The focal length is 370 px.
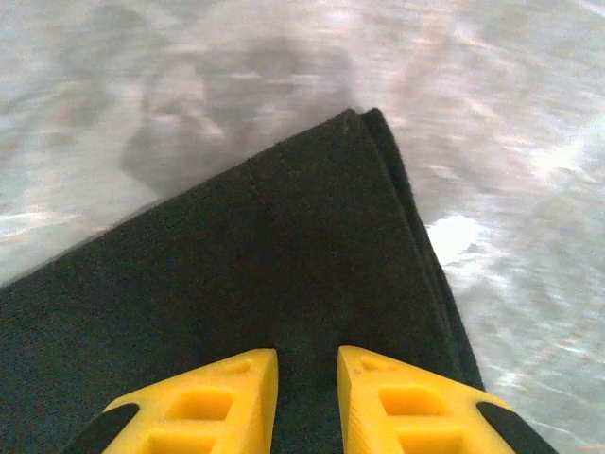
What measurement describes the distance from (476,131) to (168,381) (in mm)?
82

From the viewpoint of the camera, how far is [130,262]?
82 millimetres

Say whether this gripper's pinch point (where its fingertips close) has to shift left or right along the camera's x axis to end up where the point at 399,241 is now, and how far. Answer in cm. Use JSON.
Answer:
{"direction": "right", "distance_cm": 2.1}

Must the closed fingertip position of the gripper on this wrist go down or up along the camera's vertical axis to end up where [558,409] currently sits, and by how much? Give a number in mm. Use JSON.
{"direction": "down", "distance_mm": 19}

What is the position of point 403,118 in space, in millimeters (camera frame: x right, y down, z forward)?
(20, -22, 77)

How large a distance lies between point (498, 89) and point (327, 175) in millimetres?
40

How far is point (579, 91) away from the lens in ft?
0.256

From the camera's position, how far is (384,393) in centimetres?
7.0

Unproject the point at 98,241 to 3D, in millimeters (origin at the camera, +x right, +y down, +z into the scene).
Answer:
(-45, 4, 80)

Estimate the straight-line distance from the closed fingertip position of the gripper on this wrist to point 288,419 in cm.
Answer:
1.6

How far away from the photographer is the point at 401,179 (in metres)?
0.081

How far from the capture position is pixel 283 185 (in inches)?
3.11

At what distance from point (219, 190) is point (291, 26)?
1.39 inches

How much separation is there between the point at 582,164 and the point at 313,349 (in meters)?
0.076

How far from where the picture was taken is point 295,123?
75mm

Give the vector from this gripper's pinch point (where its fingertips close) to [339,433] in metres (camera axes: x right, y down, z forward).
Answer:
(0.008, 0.020, 0.003)

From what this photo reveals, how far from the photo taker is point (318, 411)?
94mm

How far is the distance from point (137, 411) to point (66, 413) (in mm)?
46

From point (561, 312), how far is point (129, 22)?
0.393 ft

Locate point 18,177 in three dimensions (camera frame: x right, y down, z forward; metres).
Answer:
(-0.058, -0.009, 0.074)

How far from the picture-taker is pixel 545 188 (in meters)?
0.084

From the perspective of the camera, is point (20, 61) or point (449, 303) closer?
point (20, 61)

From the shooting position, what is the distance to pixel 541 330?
0.097m
